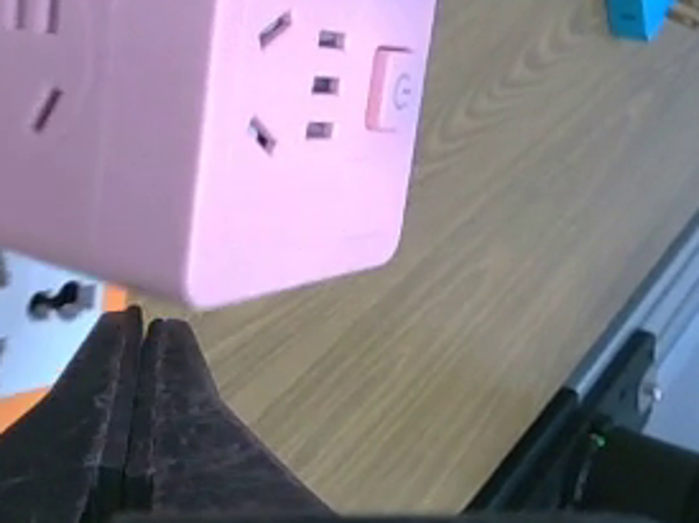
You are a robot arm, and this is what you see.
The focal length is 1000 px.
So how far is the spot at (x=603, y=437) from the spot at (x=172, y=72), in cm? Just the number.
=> 47
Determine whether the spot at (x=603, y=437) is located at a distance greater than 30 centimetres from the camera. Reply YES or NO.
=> YES
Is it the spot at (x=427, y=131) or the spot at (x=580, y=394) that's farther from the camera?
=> spot at (x=580, y=394)
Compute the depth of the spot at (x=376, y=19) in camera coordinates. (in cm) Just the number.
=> 15
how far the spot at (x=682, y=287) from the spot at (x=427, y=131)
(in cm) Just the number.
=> 37
